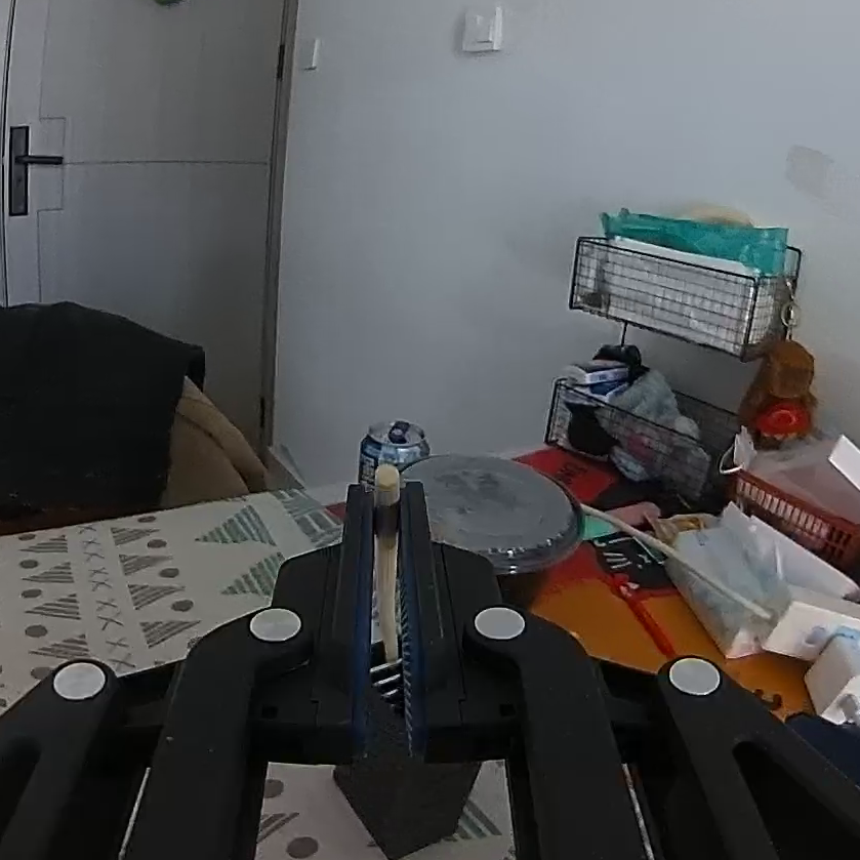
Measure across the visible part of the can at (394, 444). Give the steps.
Actual size ≈ 6.5 cm
Endpoints: (359, 461), (423, 431)
Apparent size = √((423 − 359)² + (461 − 431)²) = 71 px
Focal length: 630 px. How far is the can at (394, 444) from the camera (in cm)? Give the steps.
Depth = focal length × actual size ÷ apparent size = 630 × 6.5 ÷ 71 = 57.7 cm
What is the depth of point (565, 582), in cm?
55.0
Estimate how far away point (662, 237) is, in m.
0.69
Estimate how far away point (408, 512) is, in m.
0.11
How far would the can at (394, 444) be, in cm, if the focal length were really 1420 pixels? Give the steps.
Depth = focal length × actual size ÷ apparent size = 1420 × 6.5 ÷ 71 = 130.0 cm
